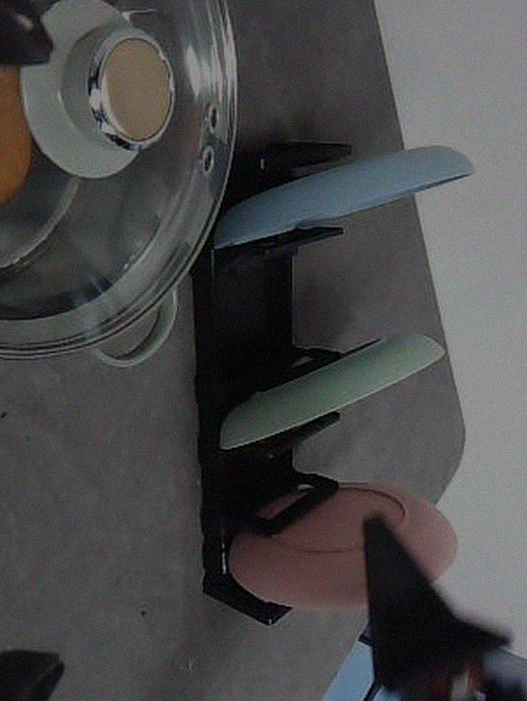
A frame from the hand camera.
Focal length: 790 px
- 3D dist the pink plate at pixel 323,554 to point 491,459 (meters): 0.66
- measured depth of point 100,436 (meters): 0.60
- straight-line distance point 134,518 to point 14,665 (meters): 0.56
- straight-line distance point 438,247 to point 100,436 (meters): 0.54
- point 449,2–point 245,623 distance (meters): 0.64
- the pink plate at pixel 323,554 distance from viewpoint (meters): 0.64
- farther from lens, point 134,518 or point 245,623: point 245,623
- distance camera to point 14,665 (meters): 0.10
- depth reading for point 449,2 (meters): 0.76
